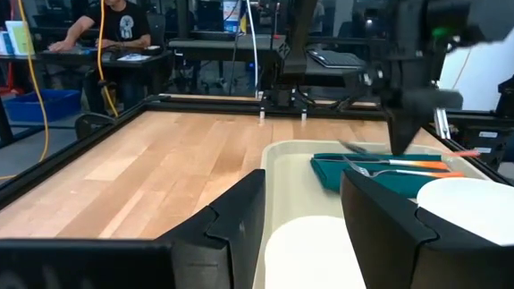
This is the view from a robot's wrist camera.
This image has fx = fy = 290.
Prompt: If the gripper were to line up with the cup at (x=307, y=253), would it shift left or right?
Response: I'd say right.

Prompt: Vertical offset of the cup at (x=307, y=253) w.r.t. gripper axis, end-effector frame. Give it in centimetres.
Response: That's 9.6 centimeters down, gripper frame.

Prompt: Robot self-check: advance 3 centimeters in gripper direction; still short of the cup at (x=307, y=253)?
Response: yes

